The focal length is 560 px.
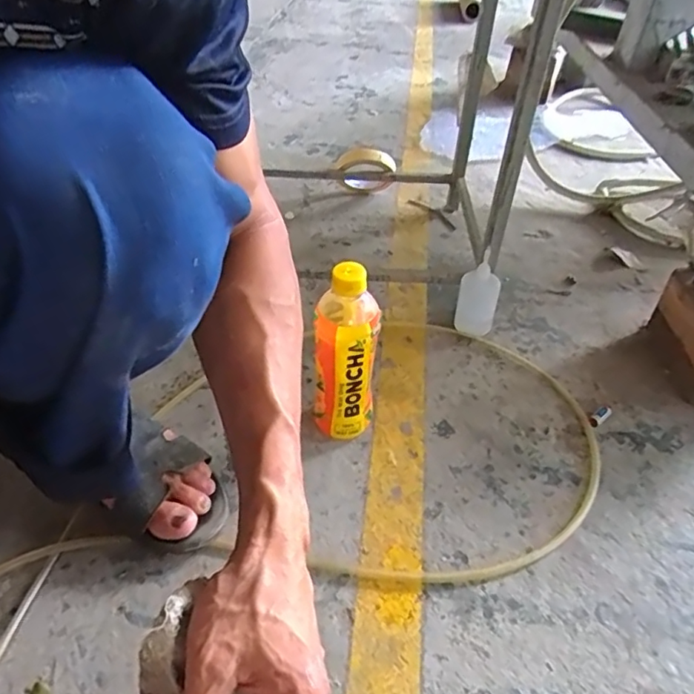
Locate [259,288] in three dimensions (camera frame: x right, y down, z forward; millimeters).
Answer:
(-60, -40, 386)

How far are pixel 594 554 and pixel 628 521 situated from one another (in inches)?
2.17

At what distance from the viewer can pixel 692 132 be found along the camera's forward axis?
717 millimetres

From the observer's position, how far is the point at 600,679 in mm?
446

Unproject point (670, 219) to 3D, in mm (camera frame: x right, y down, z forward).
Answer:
(352, -138, 609)

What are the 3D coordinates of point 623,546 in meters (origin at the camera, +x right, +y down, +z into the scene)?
(0.259, 0.187, 0.524)

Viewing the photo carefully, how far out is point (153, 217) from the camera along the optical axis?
0.223 m

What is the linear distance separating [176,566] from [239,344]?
0.251 m

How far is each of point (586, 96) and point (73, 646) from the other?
4.634 ft

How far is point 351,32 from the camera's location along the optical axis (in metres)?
1.706

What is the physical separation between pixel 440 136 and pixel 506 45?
1.251 ft

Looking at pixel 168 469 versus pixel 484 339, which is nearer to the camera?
pixel 168 469

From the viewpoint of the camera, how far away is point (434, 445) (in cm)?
61.0

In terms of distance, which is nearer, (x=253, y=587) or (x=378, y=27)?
(x=253, y=587)

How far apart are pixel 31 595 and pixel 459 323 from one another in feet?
1.804

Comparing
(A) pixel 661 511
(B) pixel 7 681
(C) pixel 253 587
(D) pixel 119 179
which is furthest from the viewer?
(A) pixel 661 511

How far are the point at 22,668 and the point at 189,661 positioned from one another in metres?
0.253

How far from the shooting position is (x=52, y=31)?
20.9cm

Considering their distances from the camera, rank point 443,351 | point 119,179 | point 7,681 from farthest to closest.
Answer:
point 443,351, point 7,681, point 119,179

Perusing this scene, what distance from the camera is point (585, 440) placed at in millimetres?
619

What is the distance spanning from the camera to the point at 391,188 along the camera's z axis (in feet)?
3.342

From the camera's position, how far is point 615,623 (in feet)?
1.567

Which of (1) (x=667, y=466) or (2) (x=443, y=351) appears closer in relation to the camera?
(1) (x=667, y=466)
